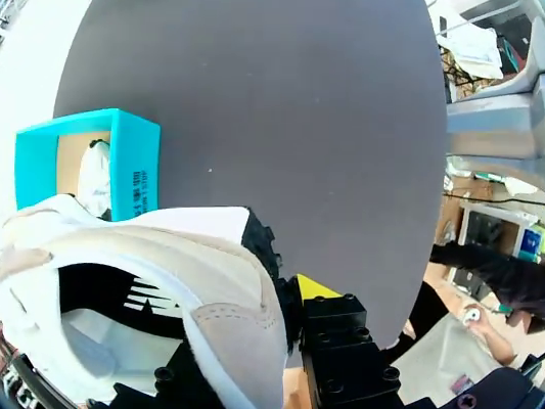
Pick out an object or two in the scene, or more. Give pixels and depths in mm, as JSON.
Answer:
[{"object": "white shoe", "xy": [156, 255], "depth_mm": 68}]

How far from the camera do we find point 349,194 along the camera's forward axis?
0.393 m

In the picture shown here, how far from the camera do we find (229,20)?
11.63 inches

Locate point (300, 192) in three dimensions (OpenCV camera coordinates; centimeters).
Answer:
(4.9, -2.1, 38.0)

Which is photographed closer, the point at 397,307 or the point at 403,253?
the point at 403,253

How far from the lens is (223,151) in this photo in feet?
1.148

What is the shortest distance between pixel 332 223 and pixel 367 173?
119 millimetres

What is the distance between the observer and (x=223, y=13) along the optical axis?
0.289m

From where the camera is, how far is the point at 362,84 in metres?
0.351

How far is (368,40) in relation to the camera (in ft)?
1.085

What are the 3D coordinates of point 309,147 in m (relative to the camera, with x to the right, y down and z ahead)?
(0.064, -0.099, 0.366)

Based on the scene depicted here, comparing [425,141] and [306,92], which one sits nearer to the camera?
[306,92]

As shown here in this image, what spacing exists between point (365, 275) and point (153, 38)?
0.676 meters

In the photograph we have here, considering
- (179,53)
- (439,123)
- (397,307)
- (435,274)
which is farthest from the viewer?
(435,274)

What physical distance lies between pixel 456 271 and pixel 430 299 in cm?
126.2

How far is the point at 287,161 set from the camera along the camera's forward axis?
366 mm

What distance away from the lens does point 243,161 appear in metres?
0.357

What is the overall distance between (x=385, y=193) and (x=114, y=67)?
0.625 metres
